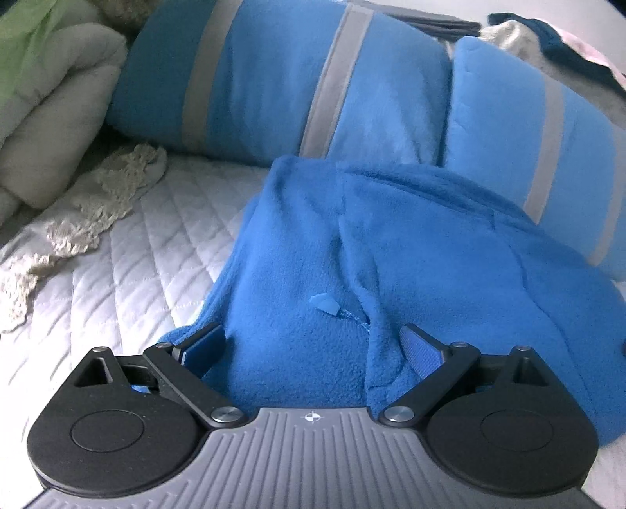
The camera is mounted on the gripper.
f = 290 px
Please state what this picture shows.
A black and grey gripper is positioned before a blue fleece item on a white quilted bed, with blue and grey striped cushioned items and other fabrics behind it.

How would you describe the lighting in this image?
The scene is brightly lit, with the quilted surface at the lower left appearing almost washed out.

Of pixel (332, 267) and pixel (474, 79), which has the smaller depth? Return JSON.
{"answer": "pixel (332, 267)"}

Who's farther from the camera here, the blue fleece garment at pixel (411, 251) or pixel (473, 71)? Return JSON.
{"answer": "pixel (473, 71)"}

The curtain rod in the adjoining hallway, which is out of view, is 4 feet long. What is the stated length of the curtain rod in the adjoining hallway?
The curtain rod is stated to be 4 feet long.

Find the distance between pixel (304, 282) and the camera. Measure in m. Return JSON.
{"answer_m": 0.165}

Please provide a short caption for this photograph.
Gripper facing blue fleece on bed

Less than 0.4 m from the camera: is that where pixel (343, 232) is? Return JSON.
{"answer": true}

